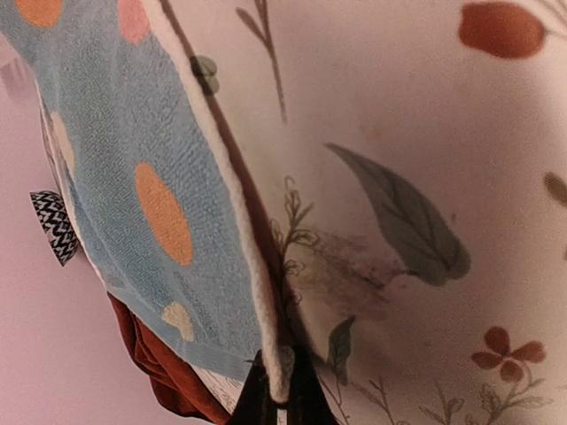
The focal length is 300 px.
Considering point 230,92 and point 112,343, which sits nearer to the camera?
point 230,92

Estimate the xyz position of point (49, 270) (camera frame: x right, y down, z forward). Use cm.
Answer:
(-38.2, 10.2, 38.9)

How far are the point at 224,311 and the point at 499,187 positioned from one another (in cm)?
10.5

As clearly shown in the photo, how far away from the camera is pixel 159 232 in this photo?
0.120m

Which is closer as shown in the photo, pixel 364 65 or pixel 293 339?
pixel 364 65

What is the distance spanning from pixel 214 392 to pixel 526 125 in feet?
1.053

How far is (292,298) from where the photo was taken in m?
0.081

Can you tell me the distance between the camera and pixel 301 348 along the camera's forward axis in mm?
88

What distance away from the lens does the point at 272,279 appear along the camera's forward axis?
0.273ft

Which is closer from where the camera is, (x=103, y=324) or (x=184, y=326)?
(x=184, y=326)

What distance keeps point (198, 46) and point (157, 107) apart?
0.028m

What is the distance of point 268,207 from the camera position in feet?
0.232

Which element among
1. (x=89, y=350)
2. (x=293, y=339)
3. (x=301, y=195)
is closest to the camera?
(x=301, y=195)

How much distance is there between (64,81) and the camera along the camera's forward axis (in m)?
0.122

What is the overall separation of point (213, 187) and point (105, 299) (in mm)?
474

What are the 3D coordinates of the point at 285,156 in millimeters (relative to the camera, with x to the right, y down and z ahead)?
(1, -10, 60)

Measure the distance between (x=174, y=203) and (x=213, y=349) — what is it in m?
0.091

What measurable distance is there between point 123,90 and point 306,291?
0.090m

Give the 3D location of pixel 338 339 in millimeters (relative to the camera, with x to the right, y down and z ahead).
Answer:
(15, 35, 75)

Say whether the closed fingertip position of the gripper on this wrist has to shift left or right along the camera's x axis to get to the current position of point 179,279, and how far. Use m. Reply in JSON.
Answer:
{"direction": "left", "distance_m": 0.047}

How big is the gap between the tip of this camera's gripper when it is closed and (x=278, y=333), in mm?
18

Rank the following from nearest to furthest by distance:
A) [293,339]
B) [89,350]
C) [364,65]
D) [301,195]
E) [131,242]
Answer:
[364,65] → [301,195] → [293,339] → [131,242] → [89,350]

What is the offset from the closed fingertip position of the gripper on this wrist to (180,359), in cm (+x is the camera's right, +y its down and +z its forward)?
(-10.4, 10.4, 17.8)

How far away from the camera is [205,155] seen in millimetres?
76

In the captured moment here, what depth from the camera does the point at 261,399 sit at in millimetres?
65

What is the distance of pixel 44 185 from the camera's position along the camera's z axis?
41.4cm

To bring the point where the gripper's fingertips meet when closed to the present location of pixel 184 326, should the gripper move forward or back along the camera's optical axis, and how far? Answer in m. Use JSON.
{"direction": "forward", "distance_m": 0.066}
